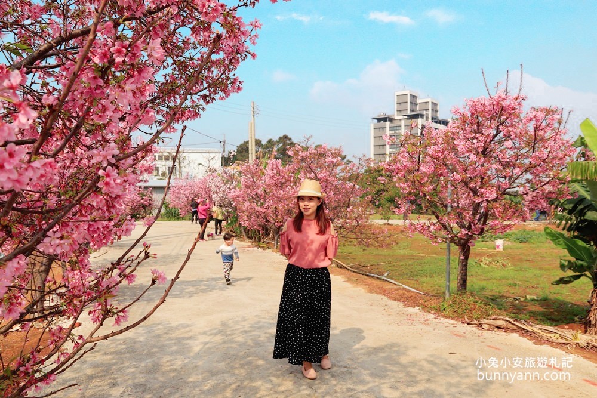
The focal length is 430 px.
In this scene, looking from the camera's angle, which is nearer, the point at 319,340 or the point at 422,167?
the point at 319,340

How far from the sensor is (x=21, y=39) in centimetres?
327

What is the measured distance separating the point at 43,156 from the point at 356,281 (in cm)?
878

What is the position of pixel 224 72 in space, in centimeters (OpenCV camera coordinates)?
(-66, -113, 380)

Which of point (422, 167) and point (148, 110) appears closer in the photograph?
point (148, 110)

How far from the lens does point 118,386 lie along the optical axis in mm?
4328

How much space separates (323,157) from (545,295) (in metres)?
7.08

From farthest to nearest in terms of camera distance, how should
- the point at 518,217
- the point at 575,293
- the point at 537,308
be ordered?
1. the point at 575,293
2. the point at 537,308
3. the point at 518,217

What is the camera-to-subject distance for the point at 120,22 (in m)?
2.28

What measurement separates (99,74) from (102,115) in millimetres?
285

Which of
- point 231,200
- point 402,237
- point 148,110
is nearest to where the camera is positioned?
point 148,110

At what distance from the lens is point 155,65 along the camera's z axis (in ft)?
9.27

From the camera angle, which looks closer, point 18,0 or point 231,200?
point 18,0

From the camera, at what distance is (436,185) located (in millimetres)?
7547

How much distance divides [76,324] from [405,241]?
2009 centimetres

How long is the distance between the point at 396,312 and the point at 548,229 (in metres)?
2.82

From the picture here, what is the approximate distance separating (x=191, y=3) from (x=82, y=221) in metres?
1.51

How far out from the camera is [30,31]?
3.10 m

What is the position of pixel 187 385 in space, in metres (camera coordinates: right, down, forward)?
(-1.12, 1.90, 4.32)

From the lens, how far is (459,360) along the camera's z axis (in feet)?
16.7

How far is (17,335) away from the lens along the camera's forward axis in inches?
246

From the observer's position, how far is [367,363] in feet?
16.3

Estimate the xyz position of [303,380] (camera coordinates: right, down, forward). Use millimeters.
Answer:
(53, 1910, 4480)
